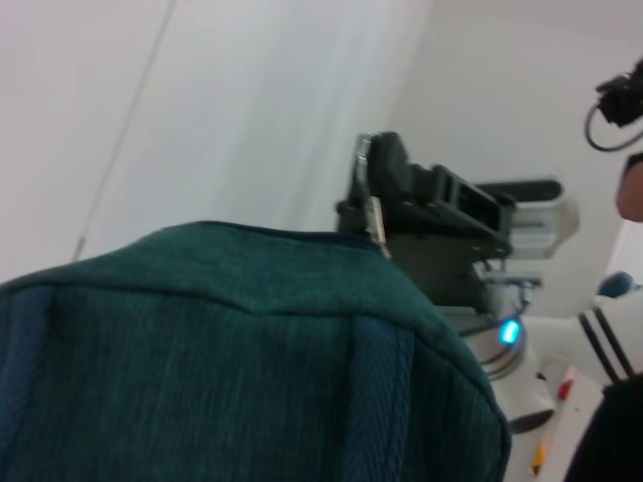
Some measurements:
How far is the surface at [88, 67] from me, looking through this camera (m)? Answer: 0.523 metres
i need the depth for the surface at [253, 202]
(Unit: m) Answer: 0.948 metres
which one closer to camera, the surface at [151, 134] or the surface at [64, 65]? Answer: The surface at [64, 65]
The surface at [464, 137] further away than the surface at [317, 101]? Answer yes or no. Answer: Yes
Could you work out the distance between the surface at [507, 75] and the surface at [317, 101] (m)? Answer: 0.719 metres
How far away from the viewer does the surface at [507, 75] sit (m)? Answer: 1.555 metres
Tell me how far it is between the surface at [253, 202] and the surface at [88, 67]. (Unit: m) Answer: 0.444 metres
